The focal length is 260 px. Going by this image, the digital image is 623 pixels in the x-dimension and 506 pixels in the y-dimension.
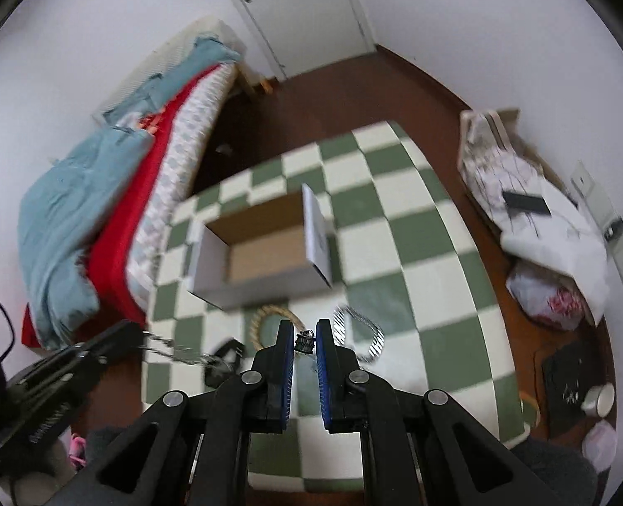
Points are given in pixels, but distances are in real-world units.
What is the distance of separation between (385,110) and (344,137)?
95.7 centimetres

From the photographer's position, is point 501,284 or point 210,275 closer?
point 210,275

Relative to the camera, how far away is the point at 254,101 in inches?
71.54

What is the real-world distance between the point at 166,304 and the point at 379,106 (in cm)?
135.9

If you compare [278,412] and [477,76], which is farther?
[477,76]

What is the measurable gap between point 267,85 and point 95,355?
2236mm

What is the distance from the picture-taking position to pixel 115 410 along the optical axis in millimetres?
835

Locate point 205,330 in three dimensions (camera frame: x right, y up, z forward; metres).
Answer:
(-0.161, -0.117, 0.353)

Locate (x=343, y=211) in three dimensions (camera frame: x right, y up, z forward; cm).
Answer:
(4.6, 6.1, 37.0)

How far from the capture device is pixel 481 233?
0.698 m

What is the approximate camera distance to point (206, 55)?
1312 mm

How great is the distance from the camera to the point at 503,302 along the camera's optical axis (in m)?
0.573

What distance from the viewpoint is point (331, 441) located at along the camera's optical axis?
0.223 m

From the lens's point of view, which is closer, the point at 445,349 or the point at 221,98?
the point at 445,349

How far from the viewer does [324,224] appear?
362mm

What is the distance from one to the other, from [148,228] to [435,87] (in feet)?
5.029

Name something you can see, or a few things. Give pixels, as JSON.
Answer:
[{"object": "thin chain", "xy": [178, 351]}, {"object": "small charm", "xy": [305, 342]}]

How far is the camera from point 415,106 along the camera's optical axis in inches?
44.04
